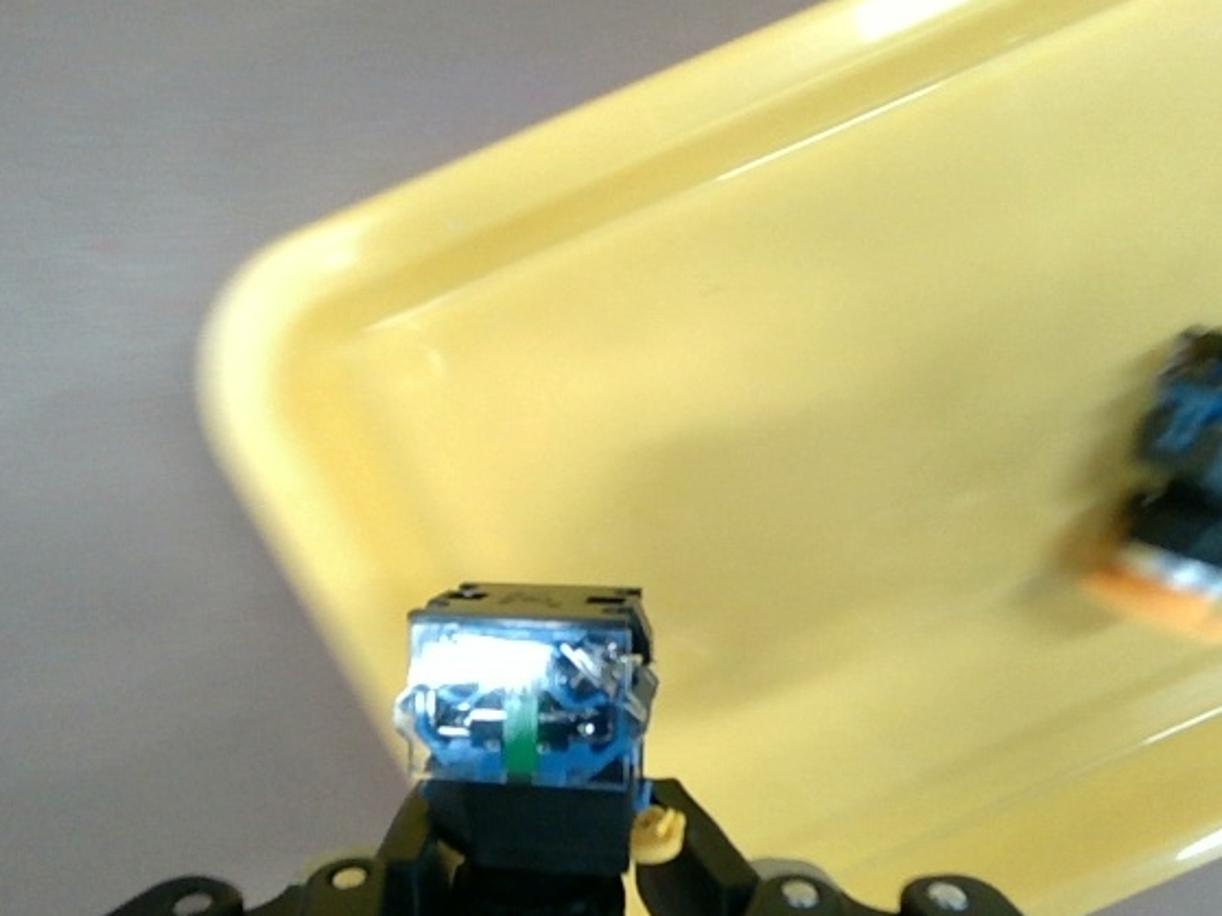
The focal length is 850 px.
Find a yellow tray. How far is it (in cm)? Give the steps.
Pixel: (781, 337)
Opposite edges: (217, 450), (1126, 450)
Size in the image = 1126 - 217 = 909 px
Real size ~ 25.2 cm
Depth = focal length * real size / size in the image = 850 * 25.2 / 909 = 23.6 cm
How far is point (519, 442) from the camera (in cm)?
22.3
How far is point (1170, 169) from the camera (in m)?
0.223
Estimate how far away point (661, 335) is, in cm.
21.9
